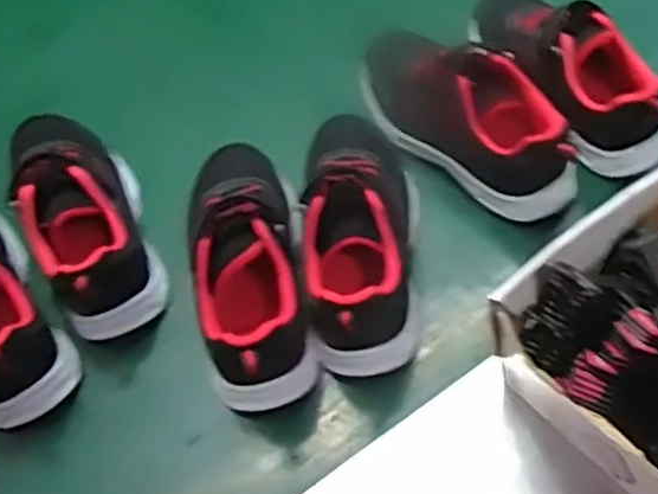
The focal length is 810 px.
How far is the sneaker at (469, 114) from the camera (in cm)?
69.4
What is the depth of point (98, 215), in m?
0.620
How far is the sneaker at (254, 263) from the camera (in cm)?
61.9
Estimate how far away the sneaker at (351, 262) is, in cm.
63.1
